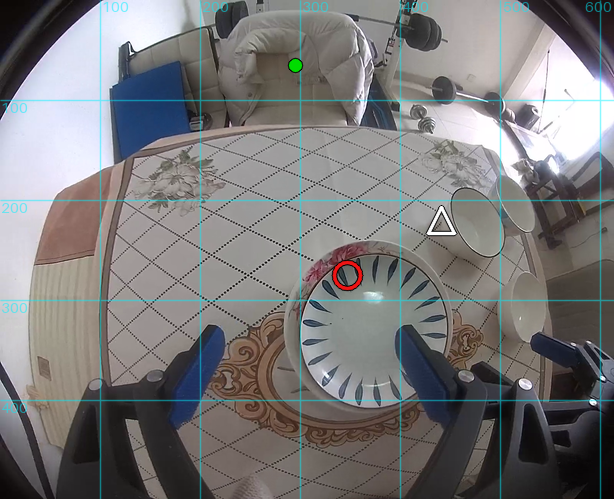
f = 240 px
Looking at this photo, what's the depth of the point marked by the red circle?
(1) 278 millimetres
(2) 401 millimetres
1

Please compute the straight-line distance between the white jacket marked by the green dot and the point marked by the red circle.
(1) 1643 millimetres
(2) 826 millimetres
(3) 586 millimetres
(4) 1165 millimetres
2

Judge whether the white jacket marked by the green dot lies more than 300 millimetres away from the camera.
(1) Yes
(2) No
1

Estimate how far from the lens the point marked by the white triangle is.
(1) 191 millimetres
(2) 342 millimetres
2

